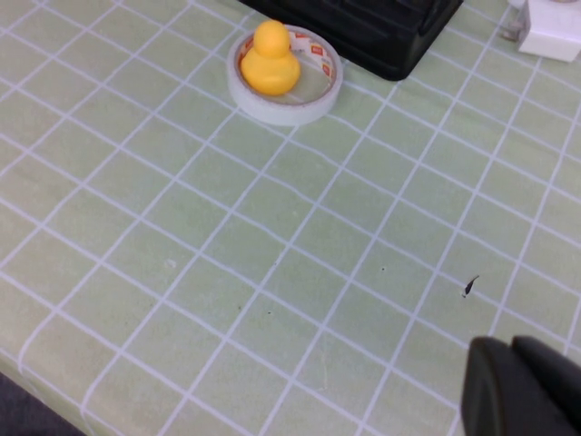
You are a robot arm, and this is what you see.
**Need depth of the point at (556, 330) from the camera. In inches, please.**
The depth of the point at (556, 330) is 14.7 inches.

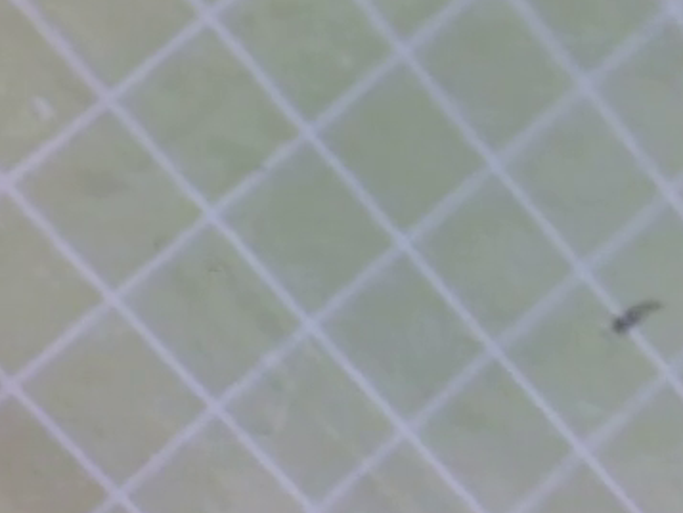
**Need depth of the point at (391, 129) from the camera. In inches, please.**
The depth of the point at (391, 129) is 14.6 inches.

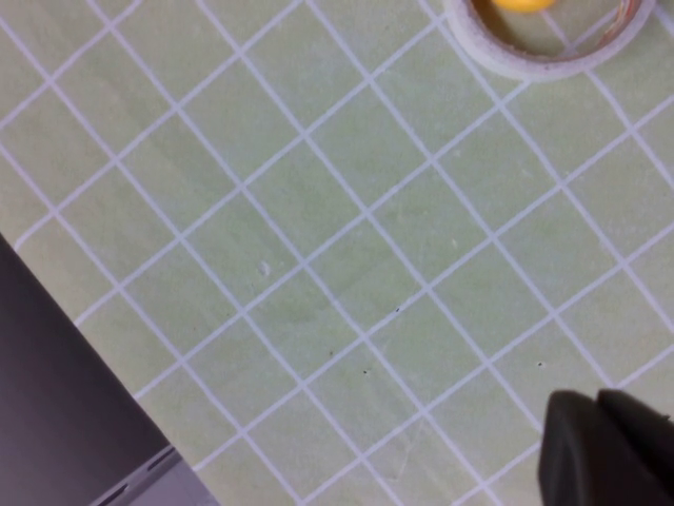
**Need depth of the point at (553, 323) from the camera. In inches, please.**
The depth of the point at (553, 323) is 12.3 inches.

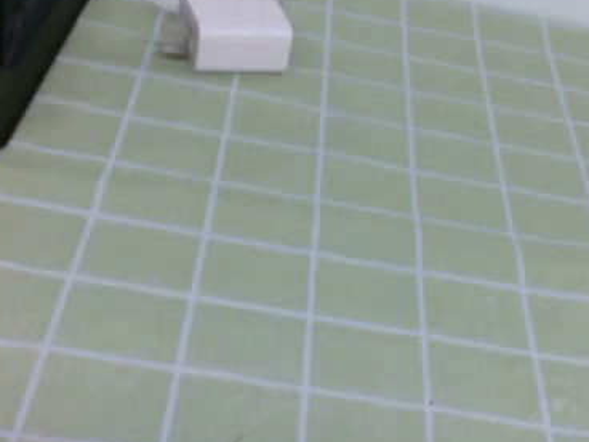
**Need depth of the point at (247, 330) from the camera. In inches, please.**
The depth of the point at (247, 330) is 15.0 inches.

